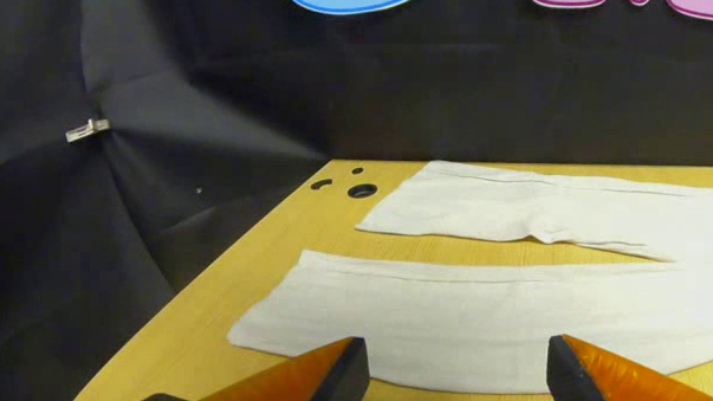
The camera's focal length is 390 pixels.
Q: State how much farther from the camera the spot at pixel <326, 110> is than the spot at pixel <556, 348>. (Unit: millimetres)
A: 571
Q: quick check: the spot at pixel <614, 270> or the black cloth wall at <459, 84> closer to cam?
A: spot at pixel <614, 270>
Q: Estimate depth: the spot at pixel <492, 185>. (Unit: millimetres)
A: 593
